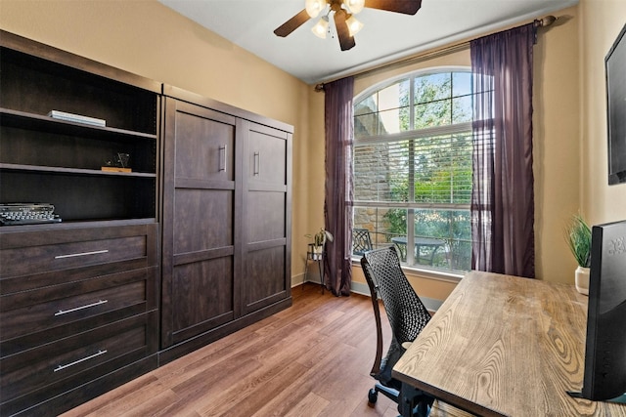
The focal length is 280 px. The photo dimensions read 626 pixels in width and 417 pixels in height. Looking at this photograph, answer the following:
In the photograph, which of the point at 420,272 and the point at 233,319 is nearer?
the point at 233,319

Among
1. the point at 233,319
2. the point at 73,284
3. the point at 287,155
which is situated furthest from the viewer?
the point at 287,155

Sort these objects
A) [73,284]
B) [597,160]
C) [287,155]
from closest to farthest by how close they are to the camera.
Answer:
[73,284], [597,160], [287,155]

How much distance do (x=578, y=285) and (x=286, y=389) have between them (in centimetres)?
193

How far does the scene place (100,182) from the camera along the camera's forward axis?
2.12 meters

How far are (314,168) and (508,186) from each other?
234cm

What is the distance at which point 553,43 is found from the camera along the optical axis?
247 cm

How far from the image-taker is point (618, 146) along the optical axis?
142 cm

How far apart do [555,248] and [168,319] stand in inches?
130

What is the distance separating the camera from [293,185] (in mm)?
3982

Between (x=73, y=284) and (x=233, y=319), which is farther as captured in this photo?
(x=233, y=319)

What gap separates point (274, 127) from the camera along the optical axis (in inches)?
116

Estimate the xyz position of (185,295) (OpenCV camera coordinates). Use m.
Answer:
(-1.01, 0.69, 2.20)

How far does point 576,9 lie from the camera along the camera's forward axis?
7.81 feet

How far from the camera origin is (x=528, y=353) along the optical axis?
0.97 meters

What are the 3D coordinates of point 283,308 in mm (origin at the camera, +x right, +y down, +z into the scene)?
(-330, 1103, 3084)

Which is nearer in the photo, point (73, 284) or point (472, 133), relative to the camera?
point (73, 284)

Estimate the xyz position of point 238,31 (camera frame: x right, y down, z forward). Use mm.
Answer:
(-769, -1820, 2867)

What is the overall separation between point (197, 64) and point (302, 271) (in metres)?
2.88

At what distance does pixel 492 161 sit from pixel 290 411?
8.75 feet

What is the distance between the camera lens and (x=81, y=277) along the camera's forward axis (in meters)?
1.68

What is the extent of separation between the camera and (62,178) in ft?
6.36

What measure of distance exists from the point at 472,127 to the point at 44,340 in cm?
365
